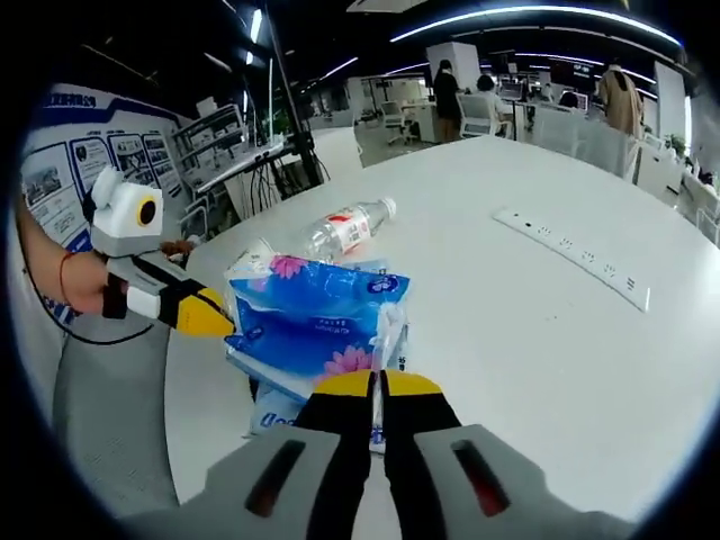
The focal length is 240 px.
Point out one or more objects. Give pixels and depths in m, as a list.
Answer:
- long white power strip [574,257]: 0.245 m
- bottle [338,231]: 0.321 m

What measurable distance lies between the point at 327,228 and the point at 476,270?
0.204m

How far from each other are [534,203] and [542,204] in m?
0.018

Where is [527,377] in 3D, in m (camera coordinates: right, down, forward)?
(0.136, 0.102, 0.159)

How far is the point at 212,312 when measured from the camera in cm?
15.3

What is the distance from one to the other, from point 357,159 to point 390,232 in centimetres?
186.6

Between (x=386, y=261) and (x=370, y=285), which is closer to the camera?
(x=370, y=285)

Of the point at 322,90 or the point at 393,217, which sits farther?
the point at 322,90

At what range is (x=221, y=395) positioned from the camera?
0.195m

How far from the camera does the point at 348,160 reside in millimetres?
1958

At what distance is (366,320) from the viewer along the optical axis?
0.439 ft

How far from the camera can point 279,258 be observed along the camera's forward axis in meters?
0.182

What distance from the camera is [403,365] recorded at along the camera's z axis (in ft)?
0.602

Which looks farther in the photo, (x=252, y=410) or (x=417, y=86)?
(x=417, y=86)

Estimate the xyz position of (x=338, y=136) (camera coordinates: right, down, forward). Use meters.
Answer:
(-0.300, -1.072, 1.803)

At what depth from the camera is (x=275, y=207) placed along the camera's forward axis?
0.597 metres

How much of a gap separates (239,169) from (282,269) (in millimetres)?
495

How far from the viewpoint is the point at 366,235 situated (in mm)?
351
